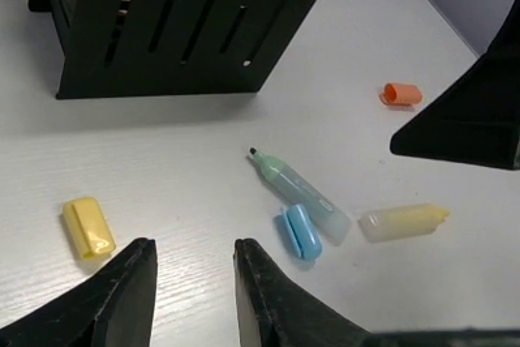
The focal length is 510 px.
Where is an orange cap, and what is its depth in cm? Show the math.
Location: (396, 93)
Edge pixels: (381, 94), (421, 94)
Size in the image = 421 − 381 = 40 px
Real size ≈ 4.5 cm
Distance = focal length × real size / size in the image = 510 × 4.5 / 40 = 57.4 cm
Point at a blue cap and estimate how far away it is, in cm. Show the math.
Location: (304, 239)
Edge pixels: (289, 207), (312, 259)
Size in the image = √((312 − 289)² + (259 − 207)²) = 57 px
Real size ≈ 4.3 cm
Distance = focal length × real size / size in the image = 510 × 4.3 / 57 = 38.5 cm
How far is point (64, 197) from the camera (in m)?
0.339
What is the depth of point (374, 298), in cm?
39.2
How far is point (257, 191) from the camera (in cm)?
40.8
